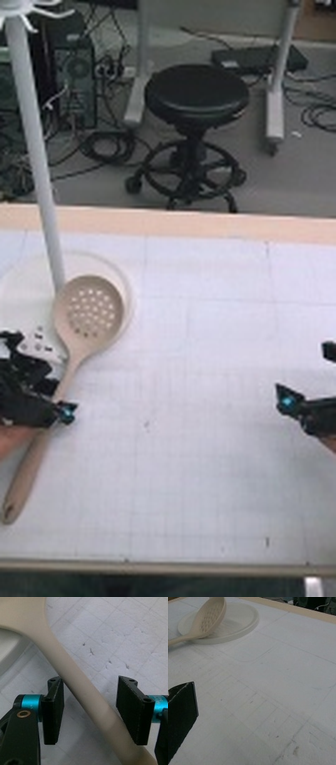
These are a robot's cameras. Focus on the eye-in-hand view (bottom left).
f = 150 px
What is the depth value of the handle at <82, 698>? Give it in cm.
=> 9.2 cm
Work out how far point <18, 687> is from the camera's viewpoint. Give it in cm.
=> 11.0 cm
In the actual world, point <18, 687> is how far from point <0, 652>? Give it in cm.
=> 2.8 cm
Of point <76, 752> and point <165, 653>, which lies nearer to the camera?
=> point <76, 752>
does point <72, 655> exceed 5 cm in distance from the camera
Return a boolean.
=> true
point <66, 730> or point <103, 723> nearer to camera
=> point <103, 723>
Quick one: depth of point <0, 652>? Give it in cm.
=> 10.5 cm
